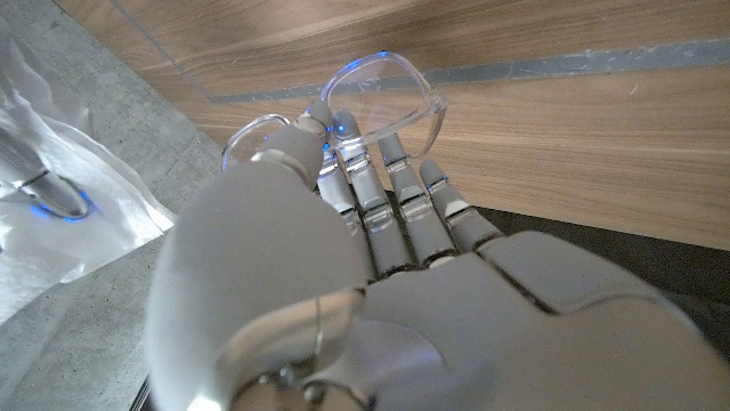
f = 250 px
Question: Is the surface at column 116, row 347 or is the surface at column 151, row 16 the farther one from the camera?
A) the surface at column 151, row 16
B) the surface at column 116, row 347
Answer: B

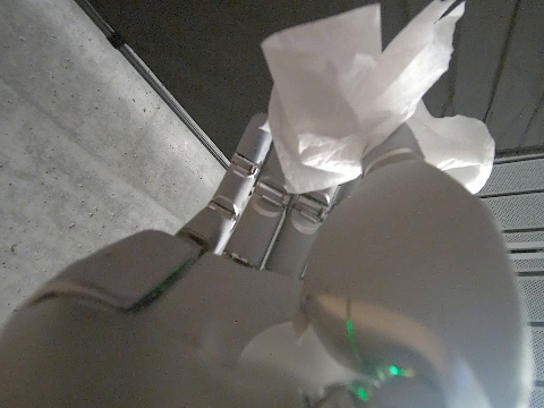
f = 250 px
Question: Is the surface at column 13, row 201 or is the surface at column 111, row 132 the farther one from the camera?
A) the surface at column 13, row 201
B) the surface at column 111, row 132
Answer: B

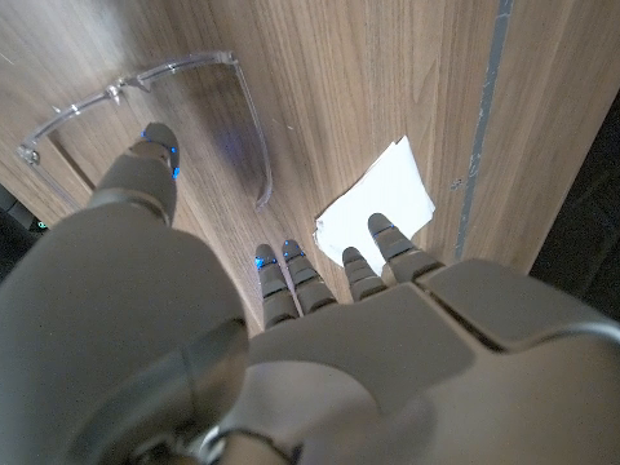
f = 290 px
Question: Is the surface at column 85, row 92 or is the surface at column 549, row 72 the farther one from the camera?
A) the surface at column 549, row 72
B) the surface at column 85, row 92
Answer: A

